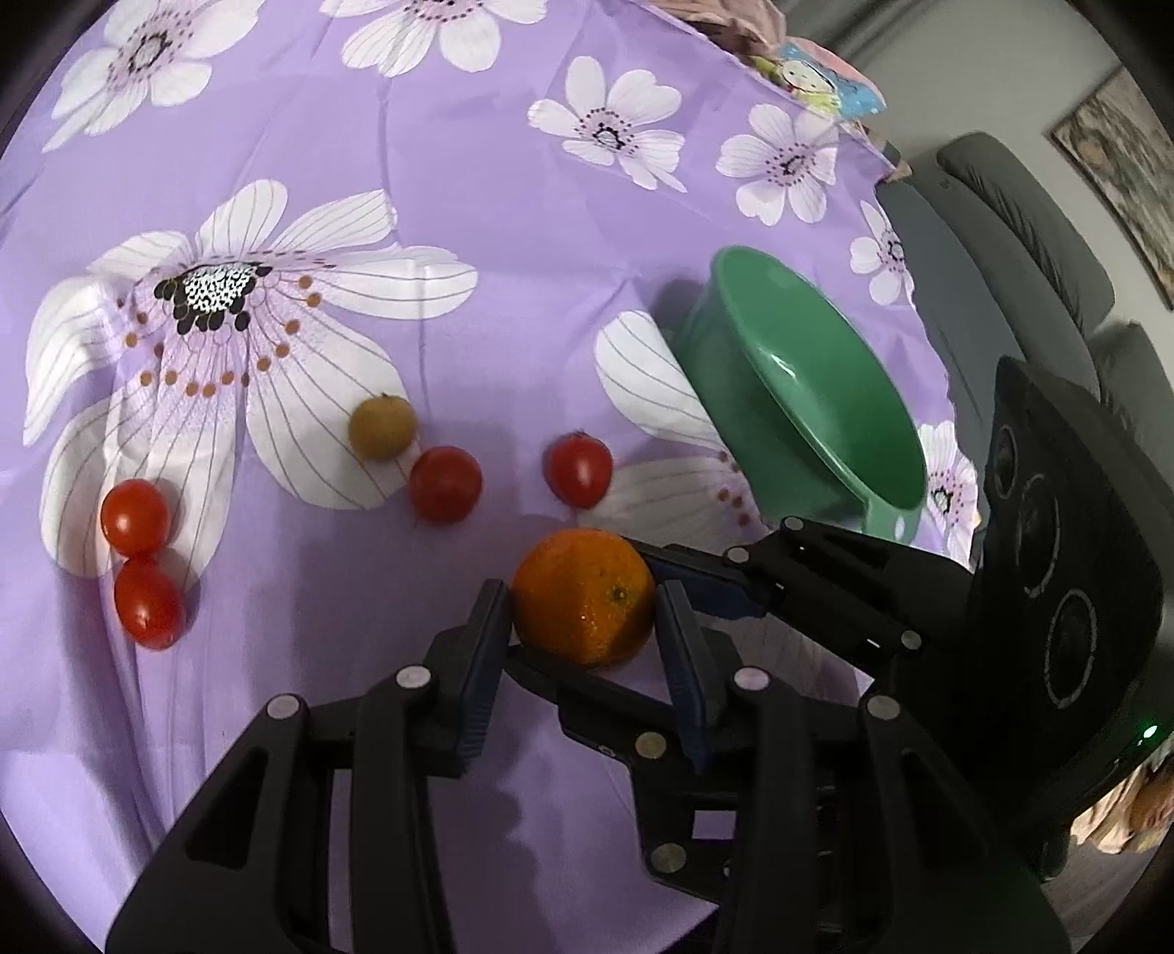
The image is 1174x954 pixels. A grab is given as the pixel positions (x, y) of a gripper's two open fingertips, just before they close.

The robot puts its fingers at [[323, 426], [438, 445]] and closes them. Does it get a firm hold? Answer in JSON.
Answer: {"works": false, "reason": "blocked"}

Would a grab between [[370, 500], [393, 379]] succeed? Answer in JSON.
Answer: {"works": true}

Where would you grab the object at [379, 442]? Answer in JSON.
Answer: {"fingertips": [[345, 490], [415, 387]]}

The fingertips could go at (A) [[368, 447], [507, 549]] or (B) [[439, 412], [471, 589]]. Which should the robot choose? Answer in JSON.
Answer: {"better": "B", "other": "blocked"}

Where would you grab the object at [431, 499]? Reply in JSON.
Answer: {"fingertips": [[388, 481], [489, 503]]}

